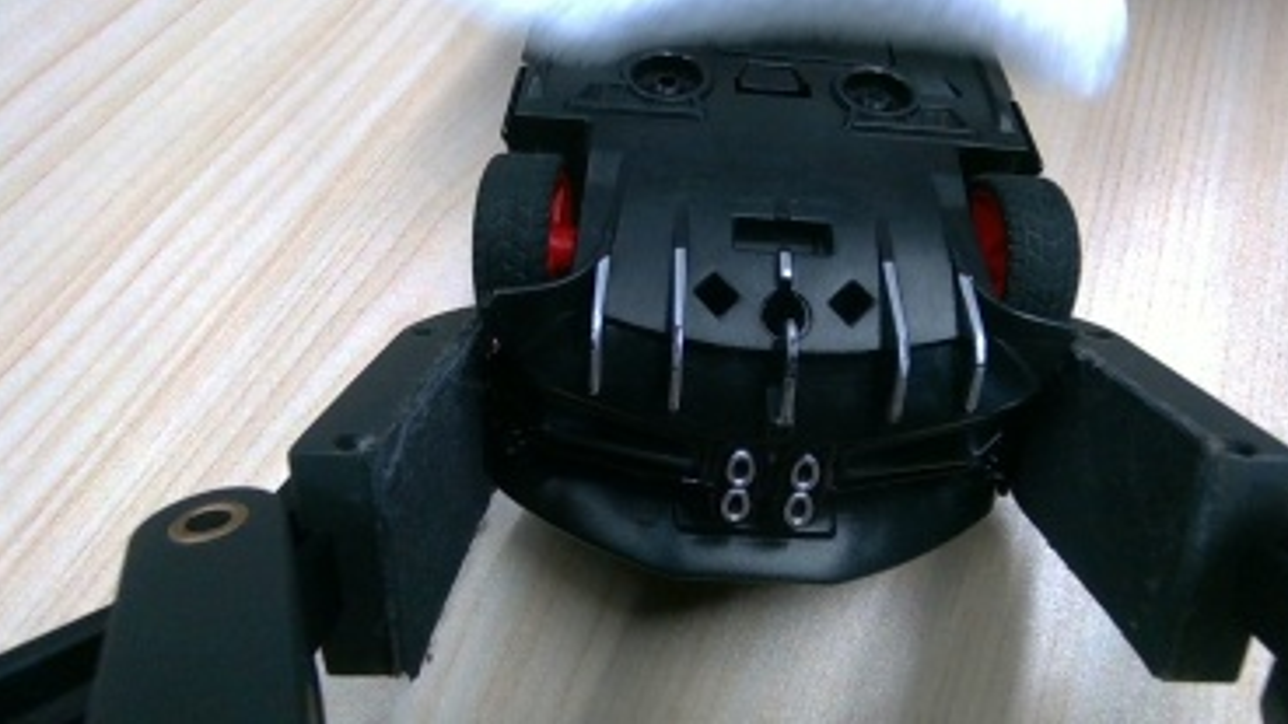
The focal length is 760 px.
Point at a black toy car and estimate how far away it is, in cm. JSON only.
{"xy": [778, 232], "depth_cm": 7.9}
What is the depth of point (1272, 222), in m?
0.129
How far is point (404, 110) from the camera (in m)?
0.154
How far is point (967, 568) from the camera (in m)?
0.105
